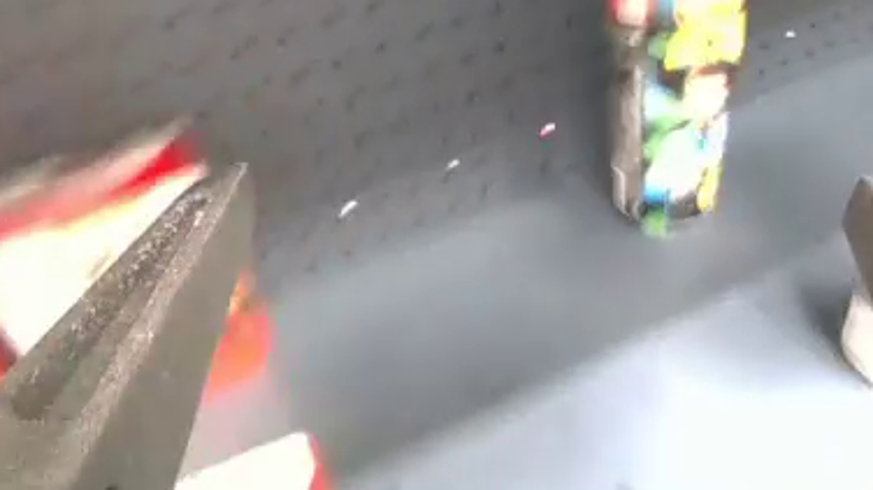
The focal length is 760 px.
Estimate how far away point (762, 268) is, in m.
0.482
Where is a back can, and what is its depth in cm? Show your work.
Location: (681, 47)
Endpoints: (614, 51), (741, 51)
Size in the image = 741 - 614 = 127 px
Physical size ≈ 7.2 cm
Distance = focal length · physical size / size in the image = 760 · 7.2 / 127 = 43.1 cm
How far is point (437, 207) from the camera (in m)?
0.507
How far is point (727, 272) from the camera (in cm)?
48.1
